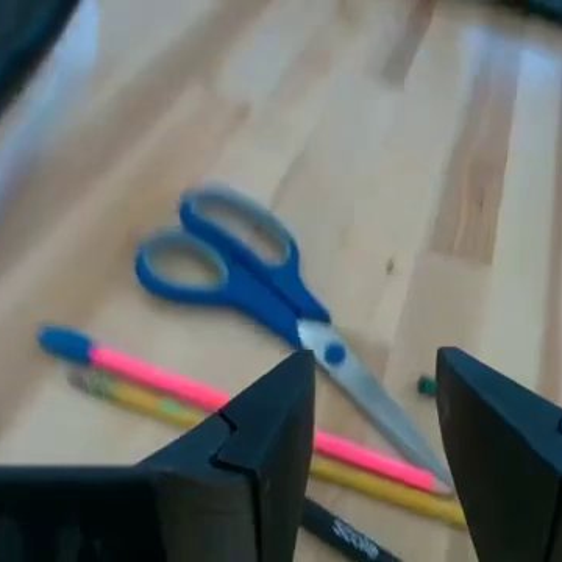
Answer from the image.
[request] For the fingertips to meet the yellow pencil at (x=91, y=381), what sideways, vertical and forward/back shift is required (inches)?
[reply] Left 4.3 inches / down 2.1 inches / forward 3.4 inches
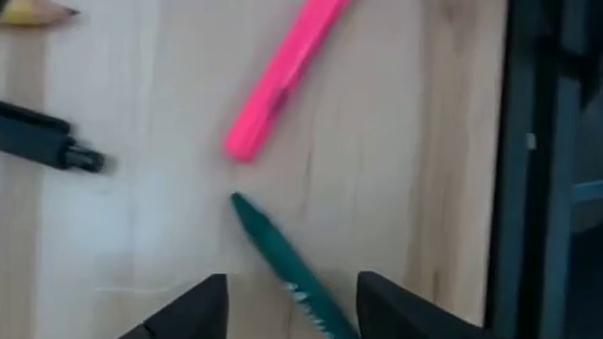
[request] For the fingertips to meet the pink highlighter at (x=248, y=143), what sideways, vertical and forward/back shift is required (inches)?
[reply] Left 0.5 inches / up 1.5 inches / forward 0.6 inches
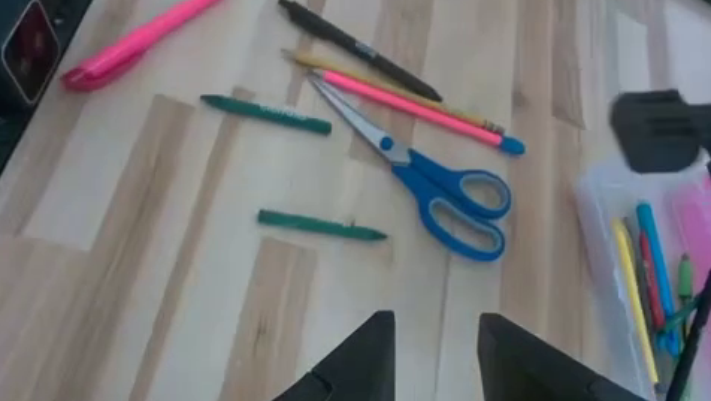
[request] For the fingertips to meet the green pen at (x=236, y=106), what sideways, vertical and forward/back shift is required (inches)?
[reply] Left 4.5 inches / up 1.2 inches / forward 9.4 inches
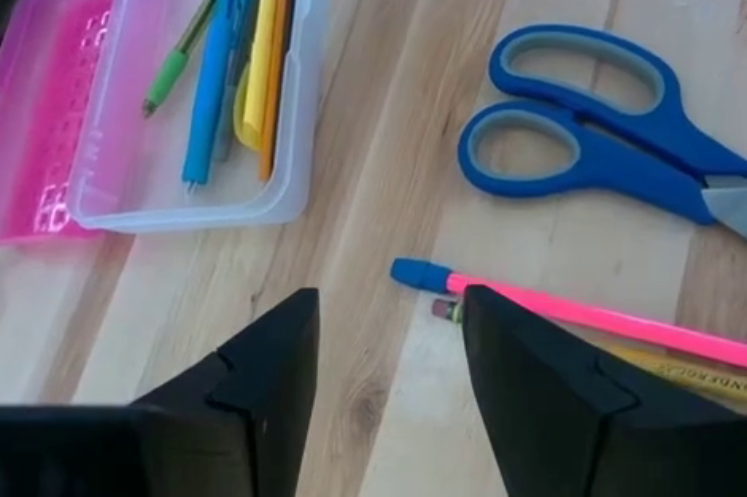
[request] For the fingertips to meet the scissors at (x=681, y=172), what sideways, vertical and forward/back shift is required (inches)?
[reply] Right 4.0 inches / up 0.5 inches / forward 2.8 inches
